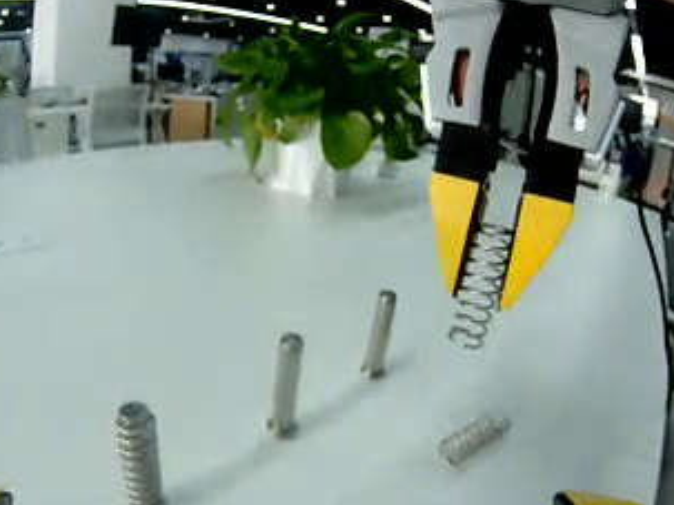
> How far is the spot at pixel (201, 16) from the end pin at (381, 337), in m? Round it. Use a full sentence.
The direct distance between the spot at pixel (201, 16) and the end pin at (381, 337) works out to 6.25 meters.
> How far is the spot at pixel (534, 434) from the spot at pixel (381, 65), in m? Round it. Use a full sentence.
The direct distance between the spot at pixel (534, 434) and the spot at pixel (381, 65) works out to 0.52 meters.
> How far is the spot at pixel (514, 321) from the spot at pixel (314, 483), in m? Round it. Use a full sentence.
The direct distance between the spot at pixel (514, 321) and the spot at pixel (314, 483) works out to 0.27 meters.
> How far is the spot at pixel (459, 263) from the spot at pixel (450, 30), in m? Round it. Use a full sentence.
The direct distance between the spot at pixel (459, 263) and the spot at pixel (450, 30) works out to 0.10 meters.
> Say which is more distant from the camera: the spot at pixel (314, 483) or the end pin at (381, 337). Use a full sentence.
Of the spot at pixel (314, 483) and the end pin at (381, 337), the one farther from the camera is the end pin at (381, 337).
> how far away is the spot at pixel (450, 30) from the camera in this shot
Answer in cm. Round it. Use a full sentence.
Looking through the camera, the spot at pixel (450, 30) is about 18 centimeters away.
